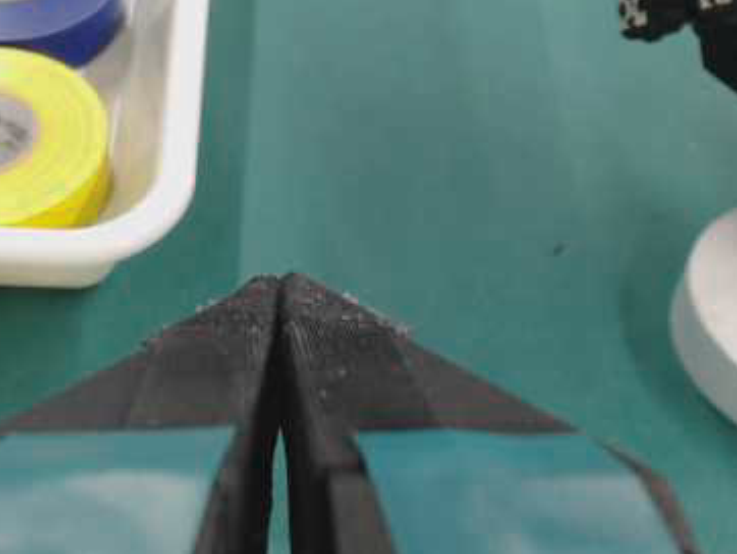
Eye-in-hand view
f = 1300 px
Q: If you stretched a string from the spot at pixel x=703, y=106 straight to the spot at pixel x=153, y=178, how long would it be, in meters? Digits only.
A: 0.193
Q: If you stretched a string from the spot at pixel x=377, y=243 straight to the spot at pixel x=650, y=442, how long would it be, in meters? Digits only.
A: 0.094
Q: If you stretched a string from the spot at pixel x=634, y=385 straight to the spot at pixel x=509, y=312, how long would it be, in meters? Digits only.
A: 0.039
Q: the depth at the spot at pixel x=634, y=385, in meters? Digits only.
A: 0.353
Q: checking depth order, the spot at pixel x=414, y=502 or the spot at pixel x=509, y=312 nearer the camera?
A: spot at pixel x=414, y=502
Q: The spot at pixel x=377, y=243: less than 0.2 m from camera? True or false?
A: false
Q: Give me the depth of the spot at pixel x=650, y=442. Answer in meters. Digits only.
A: 0.341
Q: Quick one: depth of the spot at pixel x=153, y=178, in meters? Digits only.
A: 0.341
